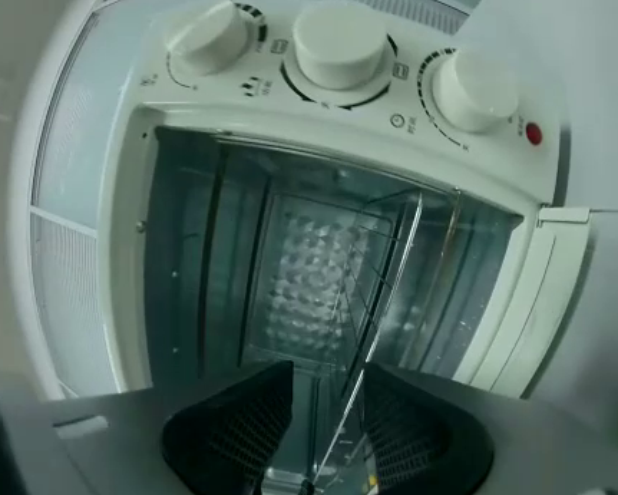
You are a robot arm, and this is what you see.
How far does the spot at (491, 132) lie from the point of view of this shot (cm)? 7.4cm
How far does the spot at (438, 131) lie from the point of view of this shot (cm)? 7.7cm
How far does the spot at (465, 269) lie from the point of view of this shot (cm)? 15.0cm
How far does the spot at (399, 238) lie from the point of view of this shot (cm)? 27.5cm
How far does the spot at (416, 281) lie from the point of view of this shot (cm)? 21.9cm
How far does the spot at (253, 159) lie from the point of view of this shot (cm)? 14.8cm
